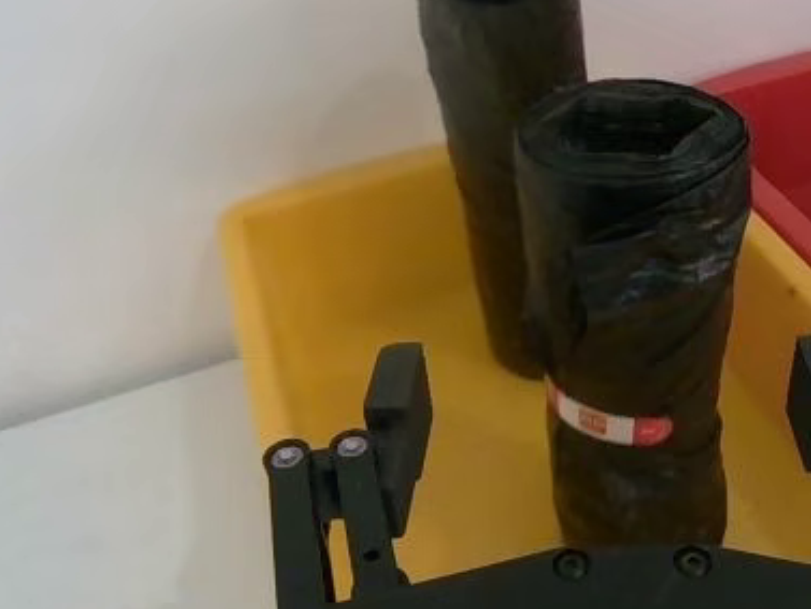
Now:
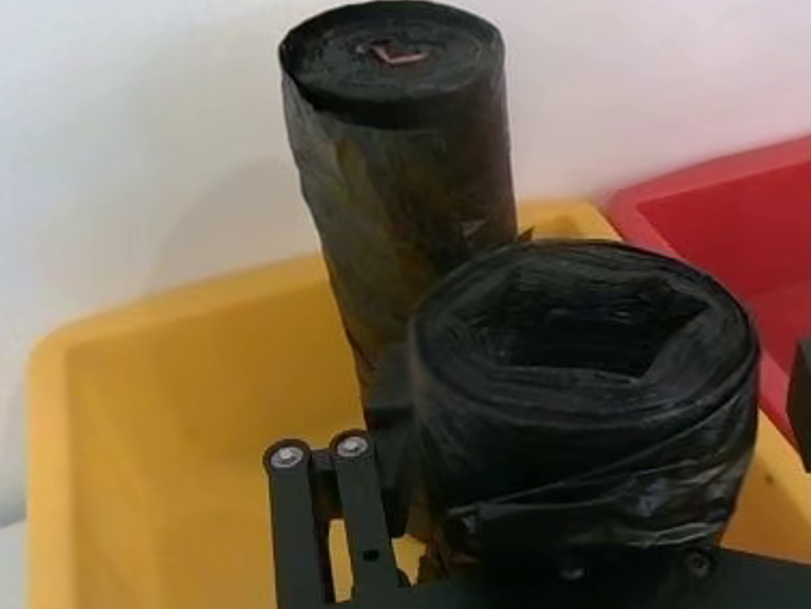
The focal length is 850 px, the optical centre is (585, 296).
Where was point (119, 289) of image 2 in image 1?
[280, 173]
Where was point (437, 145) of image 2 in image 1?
[532, 22]
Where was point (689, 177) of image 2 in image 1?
[732, 79]
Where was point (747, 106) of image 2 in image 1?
[781, 16]
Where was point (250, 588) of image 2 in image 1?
hidden
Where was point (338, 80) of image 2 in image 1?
out of view
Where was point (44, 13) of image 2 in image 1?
out of view
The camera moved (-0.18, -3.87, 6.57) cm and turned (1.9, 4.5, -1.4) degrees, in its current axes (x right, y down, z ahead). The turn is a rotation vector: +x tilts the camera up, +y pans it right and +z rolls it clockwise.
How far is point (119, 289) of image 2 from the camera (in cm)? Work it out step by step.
Same point in image 1: (280, 173)
Lens distortion: small
Corrected for the turn = (280, 173) rotated by (-1.9, -4.5, 1.4) degrees = (207, 190)
Parallax in y = 190 - 289 = -99 px
Pixels from centre = 190 - 296 = -106 px
Depth = (focal length · move down - pixels from centre · move ahead) / parallax = (850 · (-3.87) - (-106) · 6.57) / (-99) = (-3289.5 - (-696.42)) / (-99) = -2593.08 / (-99) = 26.2 cm
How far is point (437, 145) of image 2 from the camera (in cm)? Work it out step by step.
Same point in image 1: (532, 22)
Lens distortion: small
Corrected for the turn = (532, 22) rotated by (-1.9, -4.5, 1.4) degrees = (472, 49)
Parallax in y = 49 - 145 = -96 px
Pixels from centre = 49 - 296 = -247 px
Depth = (focal length · move down - pixels from centre · move ahead) / parallax = (850 · (-3.87) - (-247) · 6.57) / (-96) = (-3289.5 - (-1622.79)) / (-96) = -1666.71 / (-96) = 17.4 cm
